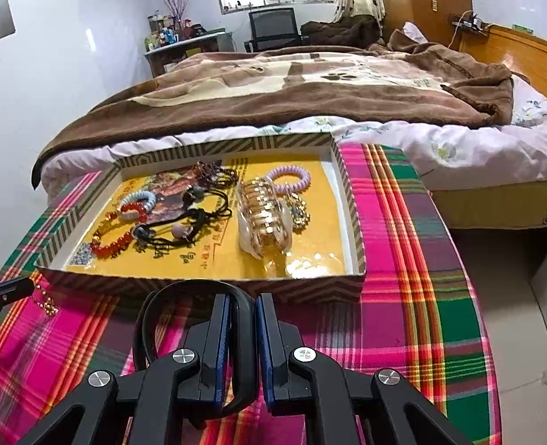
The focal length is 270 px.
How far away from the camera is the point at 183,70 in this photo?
3.315ft

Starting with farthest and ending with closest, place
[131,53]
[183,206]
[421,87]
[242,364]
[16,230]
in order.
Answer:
[131,53] → [16,230] → [421,87] → [183,206] → [242,364]

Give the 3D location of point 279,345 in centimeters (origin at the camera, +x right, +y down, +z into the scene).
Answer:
(0.3, 4.0, 8.3)

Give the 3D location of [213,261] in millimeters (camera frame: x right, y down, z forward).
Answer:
(-53, 34, 239)

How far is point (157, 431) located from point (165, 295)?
8.8cm

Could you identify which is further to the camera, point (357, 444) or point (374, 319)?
point (374, 319)

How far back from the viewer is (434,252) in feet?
0.724

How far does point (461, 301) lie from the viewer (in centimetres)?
17.9

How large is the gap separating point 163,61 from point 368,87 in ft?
7.270

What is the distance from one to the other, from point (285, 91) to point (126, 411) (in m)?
0.844

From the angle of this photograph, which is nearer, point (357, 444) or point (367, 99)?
point (357, 444)

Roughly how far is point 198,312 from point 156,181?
9.18 inches

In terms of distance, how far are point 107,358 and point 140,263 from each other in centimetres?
10.1

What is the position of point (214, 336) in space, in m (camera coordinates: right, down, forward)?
(-0.019, 0.039, 0.086)

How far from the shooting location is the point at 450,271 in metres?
0.202

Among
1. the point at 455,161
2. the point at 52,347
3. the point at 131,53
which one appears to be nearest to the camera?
the point at 52,347

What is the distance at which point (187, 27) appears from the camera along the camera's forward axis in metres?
2.085

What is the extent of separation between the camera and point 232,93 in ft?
2.754

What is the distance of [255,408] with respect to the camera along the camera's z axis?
143 mm

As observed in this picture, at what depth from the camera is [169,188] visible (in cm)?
34.0

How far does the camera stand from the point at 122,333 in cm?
19.0

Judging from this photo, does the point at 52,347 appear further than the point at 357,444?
Yes

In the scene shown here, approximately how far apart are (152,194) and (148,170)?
0.304 feet
